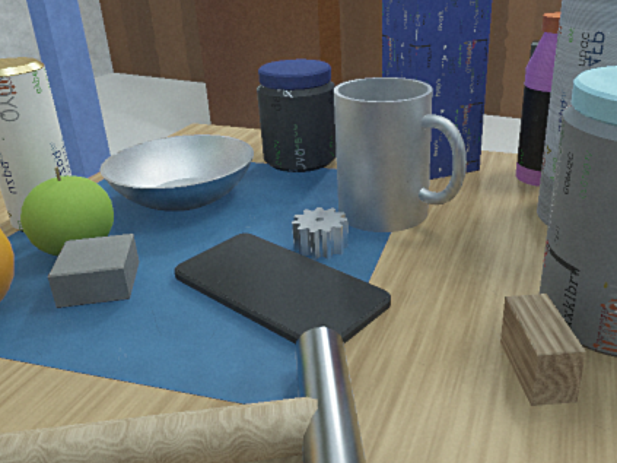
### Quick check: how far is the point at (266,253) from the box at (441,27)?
24.6 cm

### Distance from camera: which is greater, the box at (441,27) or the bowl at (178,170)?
the bowl

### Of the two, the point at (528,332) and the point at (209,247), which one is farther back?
the point at (209,247)

